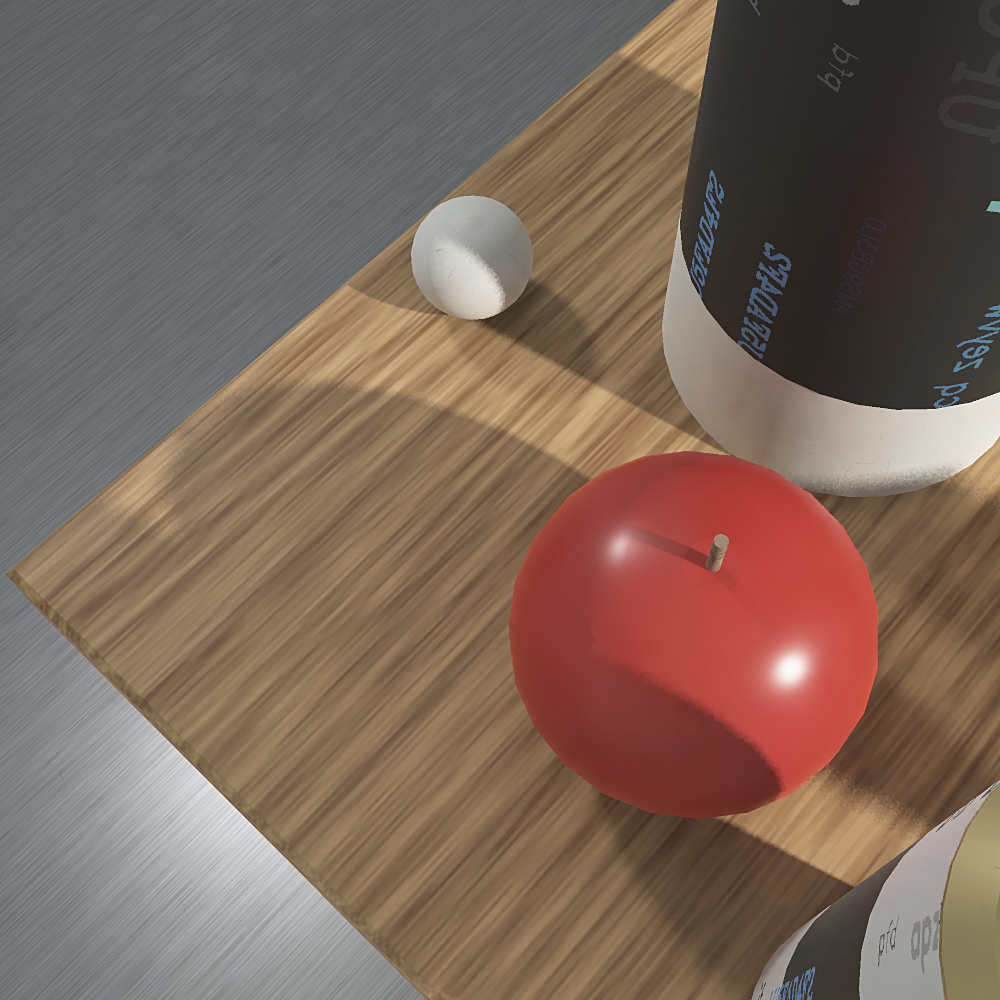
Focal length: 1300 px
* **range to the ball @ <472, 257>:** 29.7 cm
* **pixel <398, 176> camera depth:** 152.9 cm
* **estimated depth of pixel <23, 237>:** 149.6 cm
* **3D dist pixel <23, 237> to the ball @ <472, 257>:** 134.0 cm
